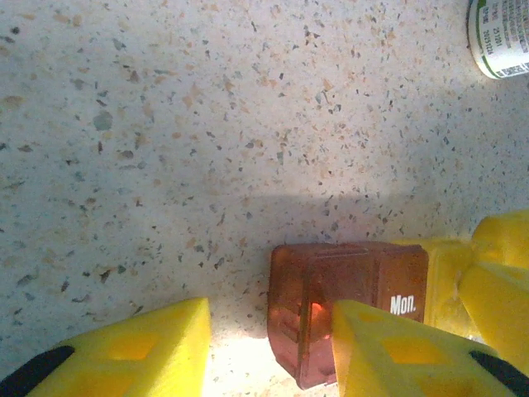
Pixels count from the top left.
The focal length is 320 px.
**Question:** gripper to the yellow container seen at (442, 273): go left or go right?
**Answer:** Right

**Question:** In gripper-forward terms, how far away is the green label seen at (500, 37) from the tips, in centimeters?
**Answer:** About 10.8 centimeters

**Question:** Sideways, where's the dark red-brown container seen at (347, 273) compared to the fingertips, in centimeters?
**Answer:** 2.4 centimeters to the right

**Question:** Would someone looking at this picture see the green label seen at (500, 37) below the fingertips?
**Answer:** No

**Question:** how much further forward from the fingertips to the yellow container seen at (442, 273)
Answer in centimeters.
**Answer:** About 2.7 centimeters

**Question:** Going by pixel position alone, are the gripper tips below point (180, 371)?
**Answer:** No

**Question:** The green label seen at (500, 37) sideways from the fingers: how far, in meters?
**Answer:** 0.111 meters to the right

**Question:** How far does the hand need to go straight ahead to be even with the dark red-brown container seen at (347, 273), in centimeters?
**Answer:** About 1.0 centimeters

